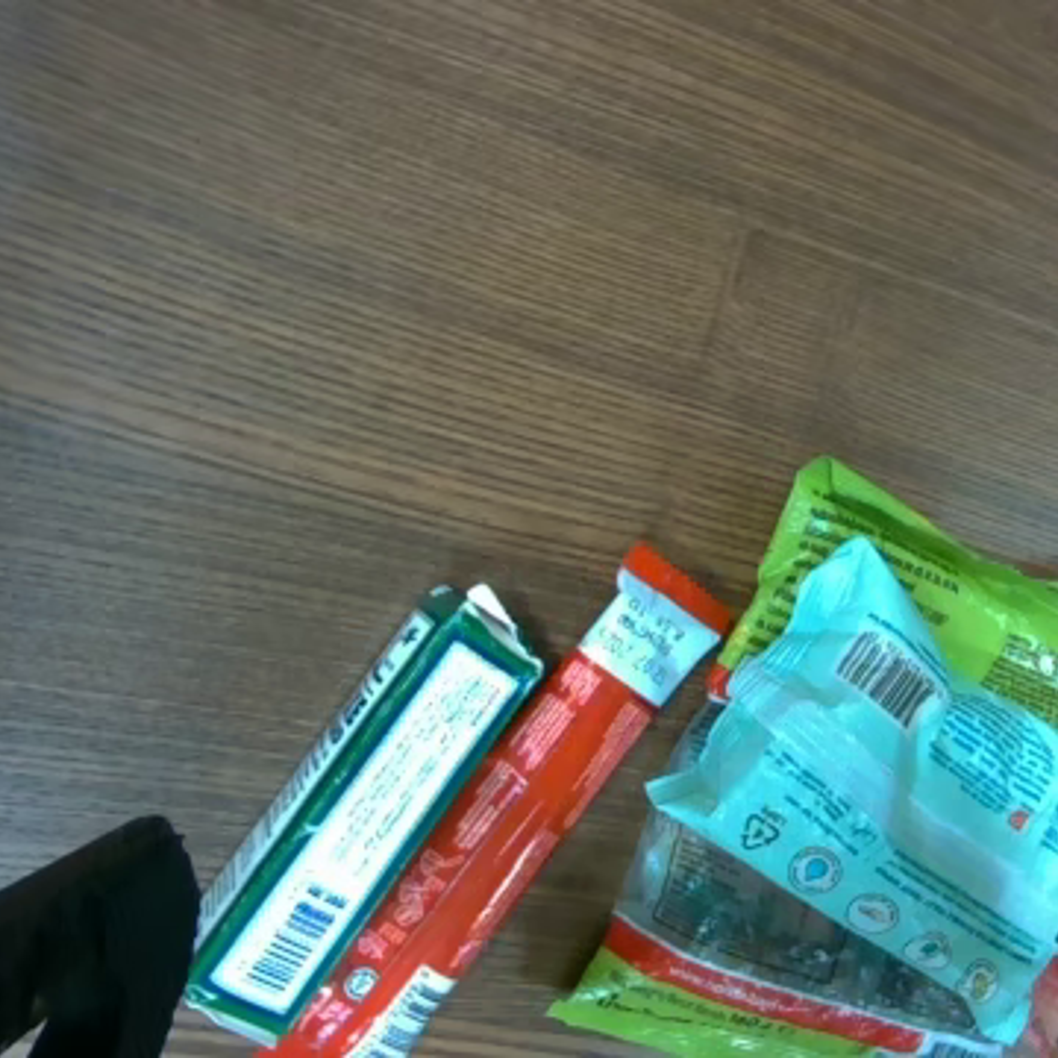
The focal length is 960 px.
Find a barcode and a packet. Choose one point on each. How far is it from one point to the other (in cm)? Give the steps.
Barcode: at (883, 671), depth ≈ 22.6 cm
Packet: at (659, 630), depth ≈ 24.1 cm
Gap across the image ≈ 5.4 cm
Depth gap = 24.1 - 22.6 = 1.5 cm
Total distance = √(gap across the image² + depth gap²) = √(5.4² + 1.5²) = 5.6 cm
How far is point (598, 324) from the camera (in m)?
0.245
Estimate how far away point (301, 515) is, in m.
0.224
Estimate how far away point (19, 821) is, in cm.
20.8
